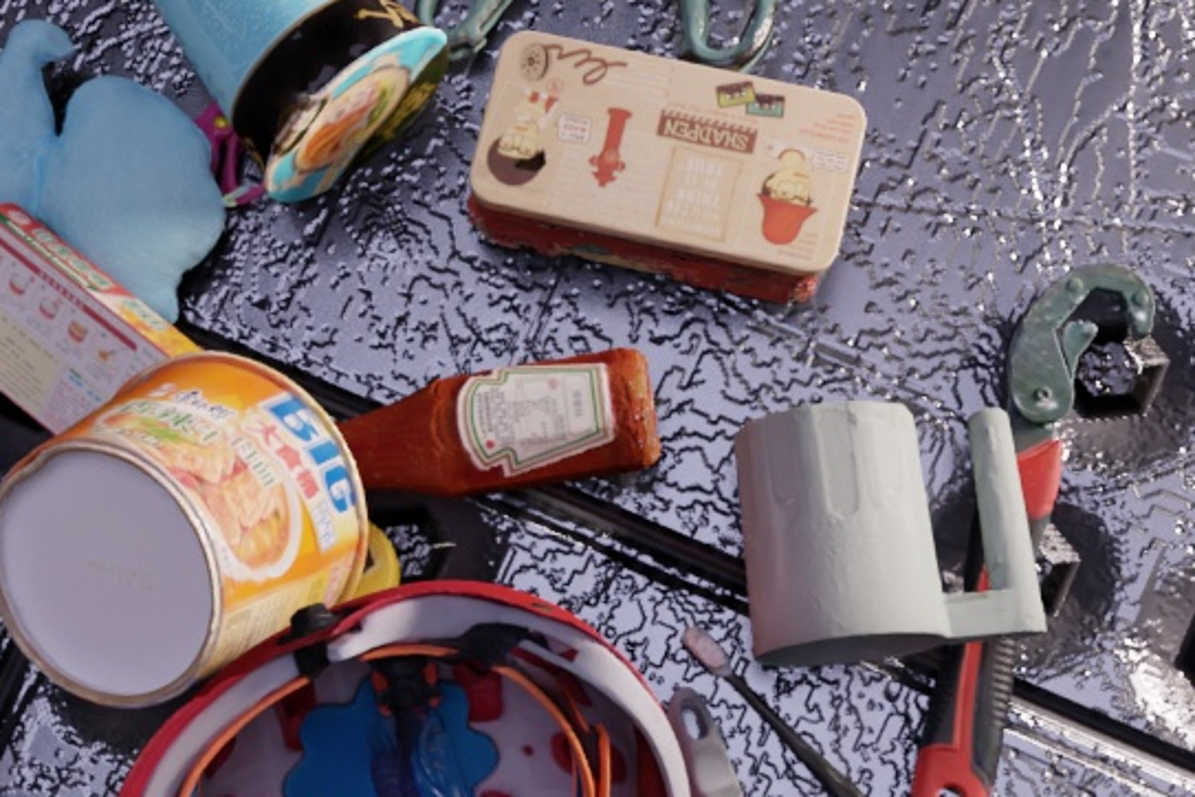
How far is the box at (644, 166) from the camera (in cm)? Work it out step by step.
Edge pixels: (481, 130), (849, 206)
Real span ≈ 17.4 cm
Span in pixels = √((849 − 481)² + (206 − 130)²) = 376 px
Focal length ≈ 2020 px
Depth = focal length × real span ÷ span in pixels = 2020 × 17.4 ÷ 376 = 93.5 cm
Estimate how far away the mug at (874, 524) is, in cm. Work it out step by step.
Edge pixels: (742, 535), (1031, 535)
Real span ≈ 12.6 cm
Span in pixels = 1031 − 742 = 289 px
Depth = focal length × real span ÷ span in pixels = 2020 × 12.6 ÷ 289 = 88.1 cm
